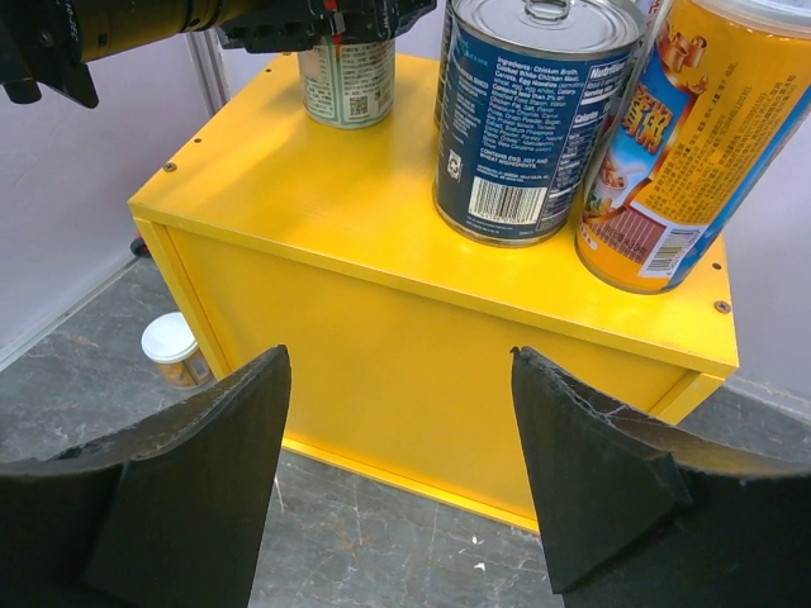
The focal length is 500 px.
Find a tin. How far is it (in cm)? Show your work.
Position in the image: (722, 98)
Endpoints: (628, 105), (766, 167)
Size in pixels = √((766 − 628)² + (167 − 105)²) = 151 px
Actual size ≈ 6.0 cm
Depth = focal length × actual size / size in pixels = 500 × 6.0 / 151 = 19.9 cm
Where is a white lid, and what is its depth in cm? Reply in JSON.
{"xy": [167, 341], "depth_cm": 55.3}
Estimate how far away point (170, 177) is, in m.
0.305
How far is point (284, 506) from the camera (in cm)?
52.0
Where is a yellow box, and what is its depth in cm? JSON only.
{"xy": [294, 231], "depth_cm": 28.3}
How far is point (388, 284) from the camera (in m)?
0.274
